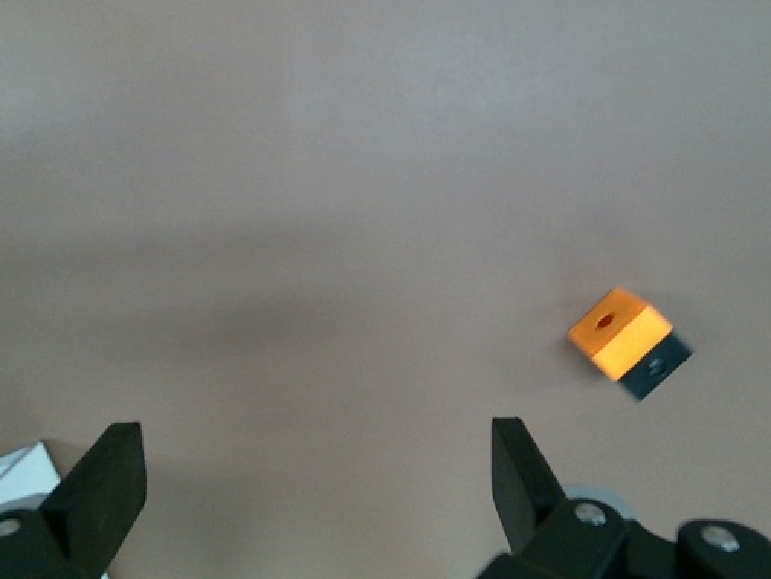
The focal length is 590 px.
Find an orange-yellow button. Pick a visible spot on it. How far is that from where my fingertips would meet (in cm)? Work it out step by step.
Where the fingertips would meet: pixel (319, 430), depth ≈ 16.4 cm
Orange-yellow button: pixel (623, 327), depth ≈ 54.9 cm
Forward = object depth - fingertip depth = 54.9 - 16.4 = 38.5 cm
Right of the fingertips ≈ 25.9 cm
Down from the fingertips ≈ 4.6 cm
Distance = sqrt(forward^2 + right^2 + down^2) = sqrt(38.5^2 + 25.9^2 + 4.6^2) = 46.6 cm
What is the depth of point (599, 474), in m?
0.641
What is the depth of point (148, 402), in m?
0.644
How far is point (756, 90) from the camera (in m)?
0.585
